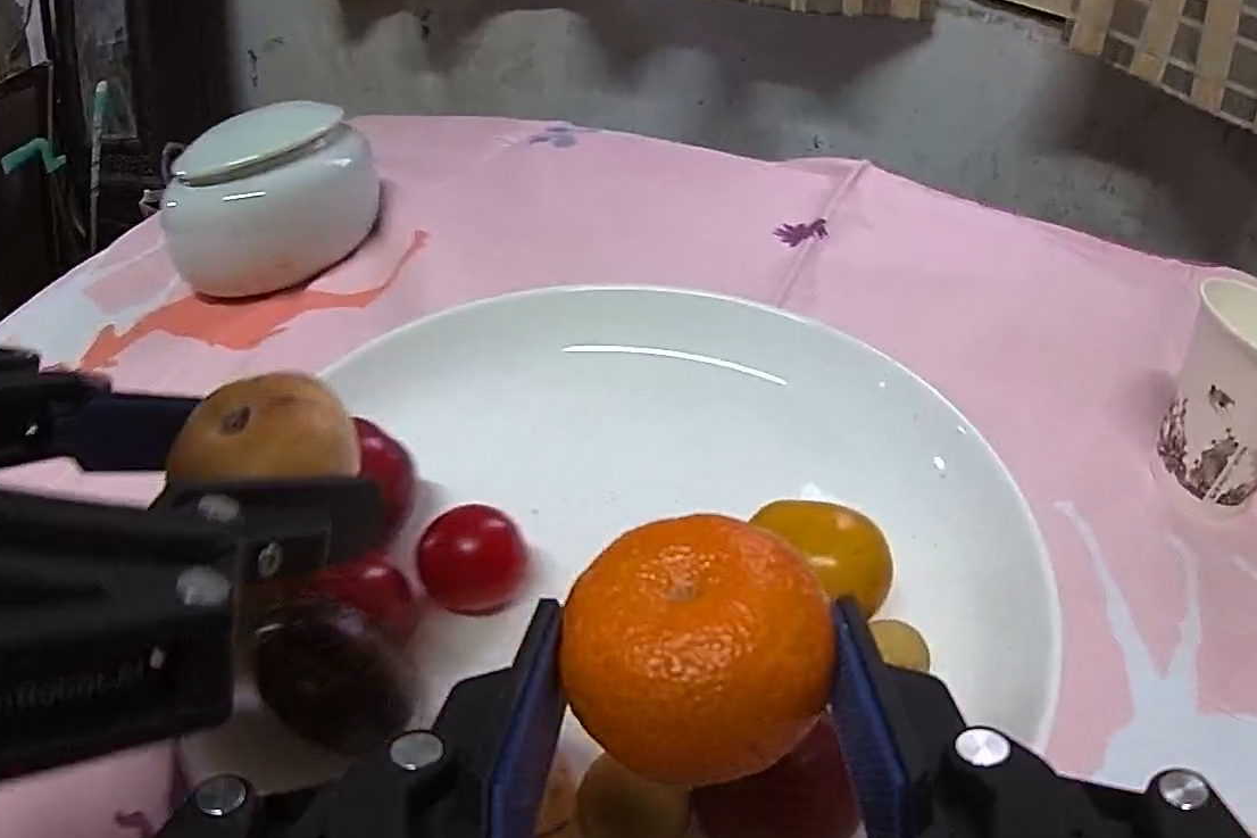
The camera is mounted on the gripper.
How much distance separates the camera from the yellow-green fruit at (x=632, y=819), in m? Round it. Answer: 0.13 metres.
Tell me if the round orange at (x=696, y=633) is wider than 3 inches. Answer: nope
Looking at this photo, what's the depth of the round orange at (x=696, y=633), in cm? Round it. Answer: Estimated at 10 centimetres.
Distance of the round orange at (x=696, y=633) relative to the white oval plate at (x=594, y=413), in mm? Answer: I get 170 millimetres.
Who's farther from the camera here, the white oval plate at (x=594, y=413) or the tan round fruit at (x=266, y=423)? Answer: It would be the white oval plate.
